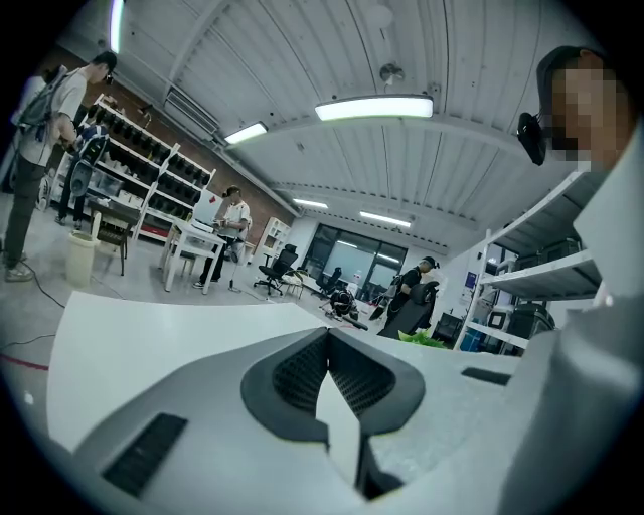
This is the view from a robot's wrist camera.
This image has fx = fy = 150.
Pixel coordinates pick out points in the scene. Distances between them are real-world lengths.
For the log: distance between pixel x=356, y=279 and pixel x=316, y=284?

A string stretched from pixel x=356, y=279 to pixel x=316, y=284 would measure 125 centimetres.

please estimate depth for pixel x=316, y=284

In this image, the depth of pixel x=316, y=284 is roughly 469 centimetres.

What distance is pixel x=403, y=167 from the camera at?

The photo places pixel x=403, y=167 at a depth of 200 centimetres.

